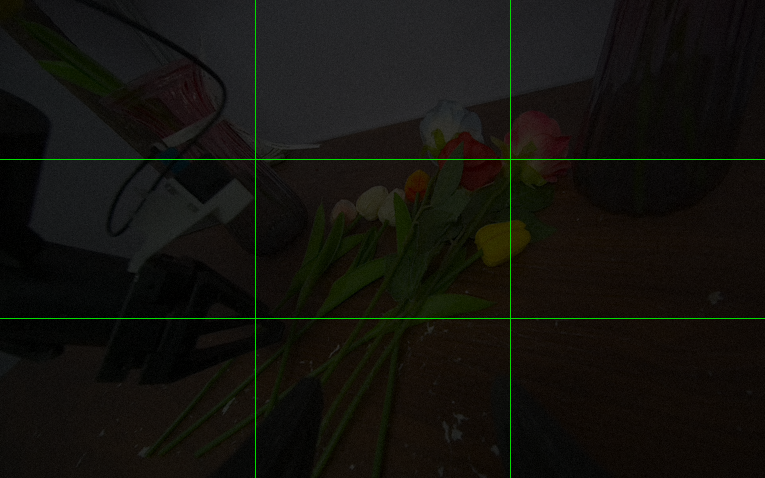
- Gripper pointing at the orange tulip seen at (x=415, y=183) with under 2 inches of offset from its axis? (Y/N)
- Y
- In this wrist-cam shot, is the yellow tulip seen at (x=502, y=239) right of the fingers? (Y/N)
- Y
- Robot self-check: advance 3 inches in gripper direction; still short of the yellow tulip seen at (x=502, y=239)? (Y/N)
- Y
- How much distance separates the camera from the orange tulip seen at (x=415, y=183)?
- 12.9 inches
